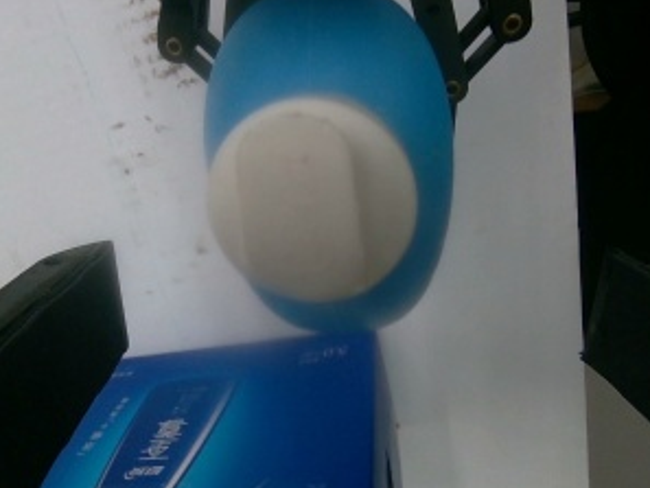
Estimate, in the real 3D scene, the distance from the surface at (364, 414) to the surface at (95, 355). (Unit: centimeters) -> 21.0cm
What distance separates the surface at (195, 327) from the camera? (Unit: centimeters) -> 37.2cm
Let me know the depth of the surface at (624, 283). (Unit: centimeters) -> 8.2cm
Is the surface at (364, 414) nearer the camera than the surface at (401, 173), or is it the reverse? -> the surface at (401, 173)
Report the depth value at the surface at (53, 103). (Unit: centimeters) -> 32.0cm
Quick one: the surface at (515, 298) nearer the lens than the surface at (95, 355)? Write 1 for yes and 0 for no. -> 0
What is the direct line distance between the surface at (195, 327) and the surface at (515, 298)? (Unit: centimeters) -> 24.0cm
